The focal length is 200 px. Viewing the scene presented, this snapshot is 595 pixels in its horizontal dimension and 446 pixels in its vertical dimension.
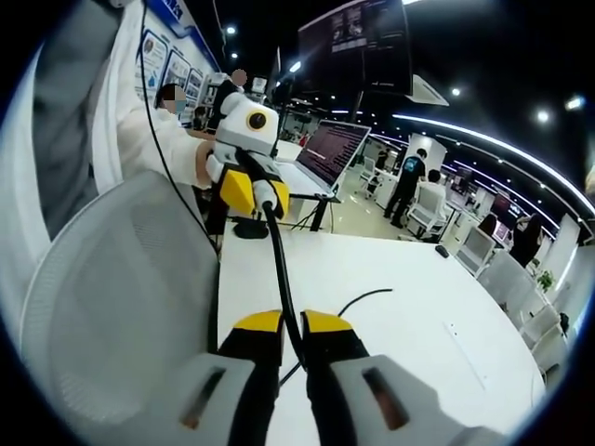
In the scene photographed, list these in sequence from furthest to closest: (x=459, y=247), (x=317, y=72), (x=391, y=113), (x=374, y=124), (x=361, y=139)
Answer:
(x=374, y=124) > (x=391, y=113) > (x=459, y=247) > (x=317, y=72) > (x=361, y=139)

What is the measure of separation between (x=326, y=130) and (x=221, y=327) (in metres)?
0.723

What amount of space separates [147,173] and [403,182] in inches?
139.66

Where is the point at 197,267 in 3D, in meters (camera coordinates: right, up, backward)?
(-0.184, -0.077, -0.321)

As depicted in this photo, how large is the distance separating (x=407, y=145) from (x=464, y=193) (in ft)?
9.985

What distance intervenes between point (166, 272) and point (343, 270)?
0.433m

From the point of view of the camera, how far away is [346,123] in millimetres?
607

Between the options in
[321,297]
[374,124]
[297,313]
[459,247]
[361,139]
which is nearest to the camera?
[297,313]

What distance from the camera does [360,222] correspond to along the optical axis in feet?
9.456

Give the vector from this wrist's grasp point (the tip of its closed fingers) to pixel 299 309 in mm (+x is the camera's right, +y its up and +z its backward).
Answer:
(0, -109, -243)

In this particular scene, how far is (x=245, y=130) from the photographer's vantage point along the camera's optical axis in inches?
8.57

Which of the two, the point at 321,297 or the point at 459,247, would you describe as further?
the point at 459,247

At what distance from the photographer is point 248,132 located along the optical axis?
0.220 meters

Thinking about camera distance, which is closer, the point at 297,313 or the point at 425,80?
the point at 297,313

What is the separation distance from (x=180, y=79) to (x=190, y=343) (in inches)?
122.78

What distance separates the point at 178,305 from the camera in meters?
0.228

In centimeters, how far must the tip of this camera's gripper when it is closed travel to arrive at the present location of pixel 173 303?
20.7

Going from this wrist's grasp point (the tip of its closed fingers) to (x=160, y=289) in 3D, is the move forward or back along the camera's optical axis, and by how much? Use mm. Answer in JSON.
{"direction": "forward", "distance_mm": 78}

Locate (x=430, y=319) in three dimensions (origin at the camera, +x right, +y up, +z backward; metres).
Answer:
(0.373, -0.263, -0.407)

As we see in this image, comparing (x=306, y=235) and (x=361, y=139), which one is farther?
(x=306, y=235)

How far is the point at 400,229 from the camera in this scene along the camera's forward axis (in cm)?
308.5

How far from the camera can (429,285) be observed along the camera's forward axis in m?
0.556

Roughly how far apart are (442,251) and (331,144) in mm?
804

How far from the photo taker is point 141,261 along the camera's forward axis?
0.184 meters

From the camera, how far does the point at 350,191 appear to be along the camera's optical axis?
435.6 cm

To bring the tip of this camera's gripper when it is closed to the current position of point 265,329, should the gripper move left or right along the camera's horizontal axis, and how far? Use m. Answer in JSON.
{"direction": "left", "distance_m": 0.019}

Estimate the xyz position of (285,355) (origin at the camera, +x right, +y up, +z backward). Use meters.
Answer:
(-0.019, -0.214, -0.270)
